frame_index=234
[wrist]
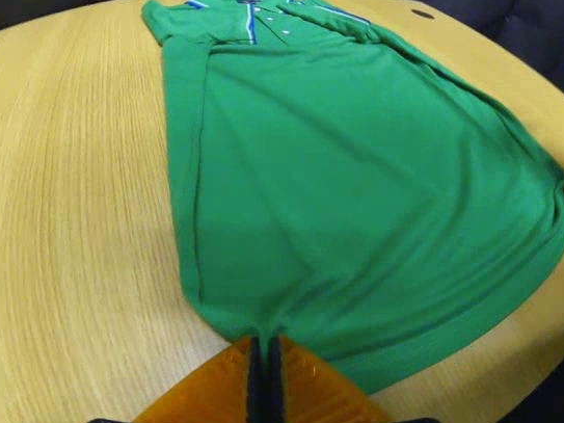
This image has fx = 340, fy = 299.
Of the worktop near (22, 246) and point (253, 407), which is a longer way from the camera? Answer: the worktop near (22, 246)
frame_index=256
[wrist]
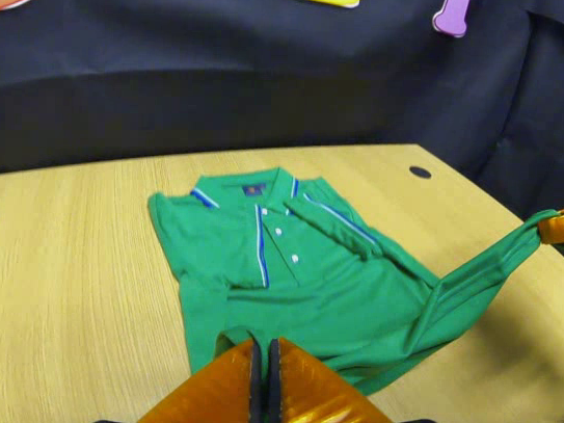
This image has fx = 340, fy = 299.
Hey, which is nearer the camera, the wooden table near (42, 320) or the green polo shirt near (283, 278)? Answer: the wooden table
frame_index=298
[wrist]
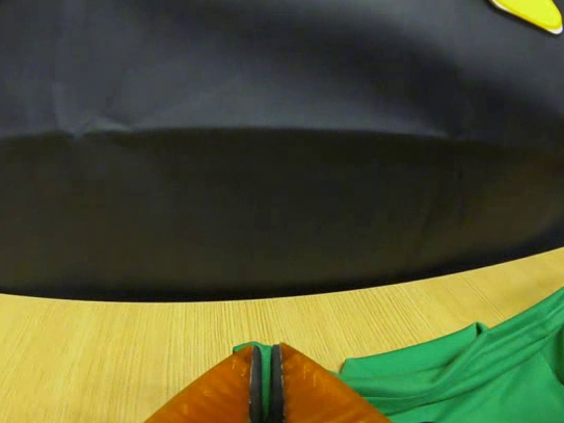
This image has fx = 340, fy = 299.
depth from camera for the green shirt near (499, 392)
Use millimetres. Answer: 177 millimetres
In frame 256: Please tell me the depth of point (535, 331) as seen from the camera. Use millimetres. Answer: 322 millimetres
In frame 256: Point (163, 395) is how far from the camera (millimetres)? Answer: 215 millimetres
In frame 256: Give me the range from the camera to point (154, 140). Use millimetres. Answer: 541 millimetres
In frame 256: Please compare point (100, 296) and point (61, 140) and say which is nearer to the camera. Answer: point (100, 296)
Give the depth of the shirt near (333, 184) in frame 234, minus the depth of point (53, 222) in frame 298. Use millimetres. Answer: -31 millimetres
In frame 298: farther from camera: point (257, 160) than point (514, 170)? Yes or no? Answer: no
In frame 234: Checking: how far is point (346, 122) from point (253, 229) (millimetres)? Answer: 120 millimetres
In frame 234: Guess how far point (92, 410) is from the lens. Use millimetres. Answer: 101 millimetres
